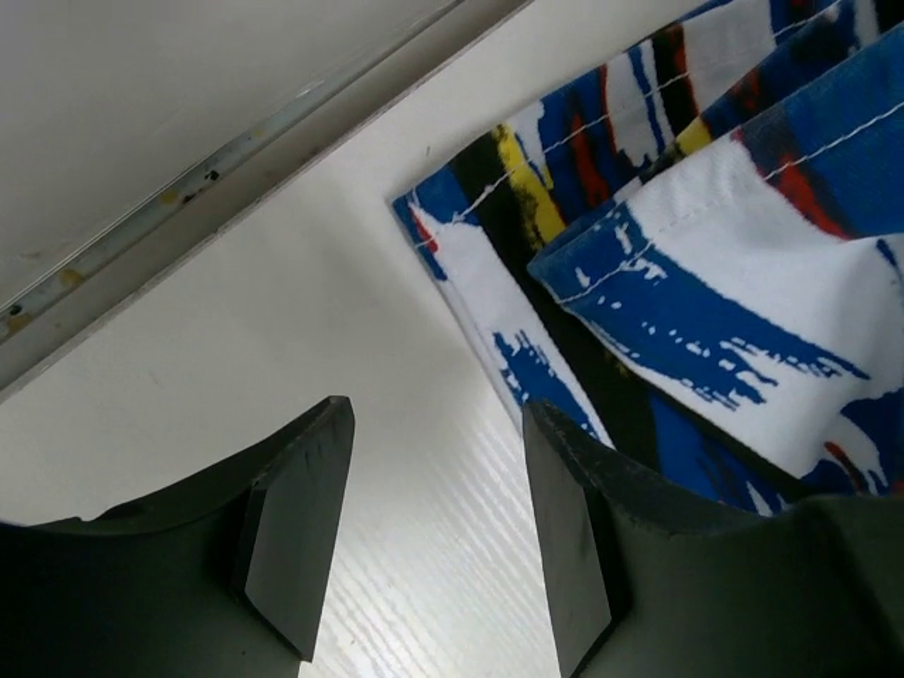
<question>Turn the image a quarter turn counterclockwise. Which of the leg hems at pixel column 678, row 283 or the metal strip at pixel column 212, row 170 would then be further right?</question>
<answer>the leg hems</answer>
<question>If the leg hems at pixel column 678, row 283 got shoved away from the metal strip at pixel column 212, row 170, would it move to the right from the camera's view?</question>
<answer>yes</answer>
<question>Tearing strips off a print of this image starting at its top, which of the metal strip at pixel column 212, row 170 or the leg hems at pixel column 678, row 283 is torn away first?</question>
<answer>the metal strip</answer>
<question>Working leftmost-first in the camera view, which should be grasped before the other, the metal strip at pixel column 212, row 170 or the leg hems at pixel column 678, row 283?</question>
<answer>the metal strip</answer>
